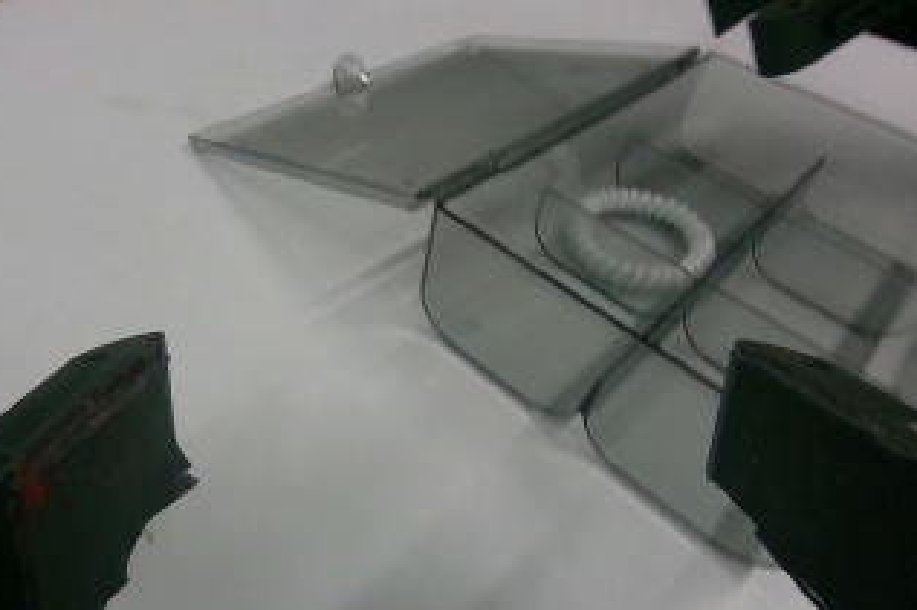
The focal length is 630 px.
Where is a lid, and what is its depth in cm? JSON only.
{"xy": [412, 128], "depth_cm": 28.2}
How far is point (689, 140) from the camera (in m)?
0.286
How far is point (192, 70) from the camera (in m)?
0.298
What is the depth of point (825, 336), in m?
0.217
